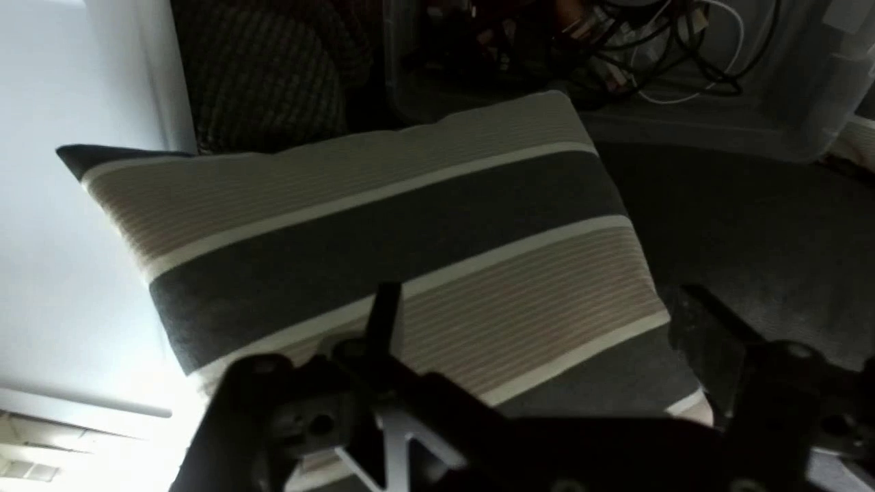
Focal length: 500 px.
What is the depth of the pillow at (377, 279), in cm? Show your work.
Physical size ≈ 37.5 cm
Endpoints: (156, 305), (640, 249)
Size in pixels = √((640 − 156)² + (305 − 249)²) = 487 px
Distance from the camera = focal length × physical size / size in pixels = 500 × 37.5 / 487 = 38.5 cm
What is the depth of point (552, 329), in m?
0.36
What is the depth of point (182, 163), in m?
0.37
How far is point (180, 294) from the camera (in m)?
0.33
